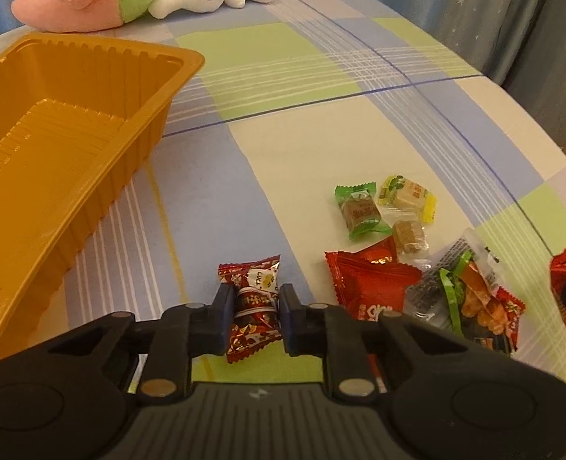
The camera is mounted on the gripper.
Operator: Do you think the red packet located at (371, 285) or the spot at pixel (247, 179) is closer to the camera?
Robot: The red packet located at (371, 285)
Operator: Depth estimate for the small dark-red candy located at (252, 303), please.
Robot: 14.6 centimetres
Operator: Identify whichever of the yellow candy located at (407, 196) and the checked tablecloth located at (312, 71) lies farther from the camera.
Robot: The checked tablecloth
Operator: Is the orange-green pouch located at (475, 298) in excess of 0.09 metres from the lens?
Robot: Yes
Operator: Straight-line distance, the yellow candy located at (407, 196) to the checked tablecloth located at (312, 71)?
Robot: 17.6 centimetres
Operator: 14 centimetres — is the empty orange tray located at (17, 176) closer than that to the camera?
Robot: No
